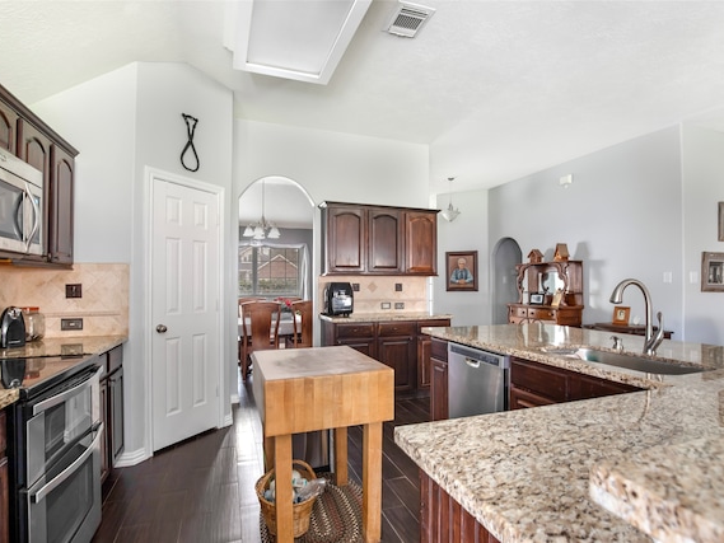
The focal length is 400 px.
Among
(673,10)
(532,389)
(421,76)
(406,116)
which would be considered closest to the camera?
(532,389)

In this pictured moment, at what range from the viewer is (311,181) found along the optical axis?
174 inches

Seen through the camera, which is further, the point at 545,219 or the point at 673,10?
the point at 545,219

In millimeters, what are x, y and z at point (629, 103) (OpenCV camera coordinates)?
(2599, -1632, 3817)

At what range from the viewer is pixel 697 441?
1.61ft

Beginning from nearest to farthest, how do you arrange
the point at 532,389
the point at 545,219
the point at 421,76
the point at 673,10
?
the point at 532,389, the point at 673,10, the point at 421,76, the point at 545,219

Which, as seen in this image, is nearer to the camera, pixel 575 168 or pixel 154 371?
pixel 154 371

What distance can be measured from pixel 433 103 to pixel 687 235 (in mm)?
3213

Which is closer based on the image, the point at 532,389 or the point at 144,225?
the point at 532,389

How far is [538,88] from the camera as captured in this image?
11.5ft

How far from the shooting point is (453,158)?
5626mm

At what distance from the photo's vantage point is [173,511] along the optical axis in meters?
2.18

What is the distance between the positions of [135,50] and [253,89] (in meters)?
1.00

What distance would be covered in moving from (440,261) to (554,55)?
520 cm

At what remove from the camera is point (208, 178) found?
3.37 meters

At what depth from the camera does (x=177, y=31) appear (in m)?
2.66

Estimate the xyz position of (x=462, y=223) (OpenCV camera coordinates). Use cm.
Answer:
(200, -96, 783)

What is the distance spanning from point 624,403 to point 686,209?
14.6 ft

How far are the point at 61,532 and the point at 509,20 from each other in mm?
3556

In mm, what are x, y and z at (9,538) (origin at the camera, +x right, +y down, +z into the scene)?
(-1211, 919, 1383)

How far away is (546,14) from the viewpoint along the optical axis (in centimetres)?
247

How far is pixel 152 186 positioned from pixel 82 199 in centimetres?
45

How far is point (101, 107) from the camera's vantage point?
282 cm
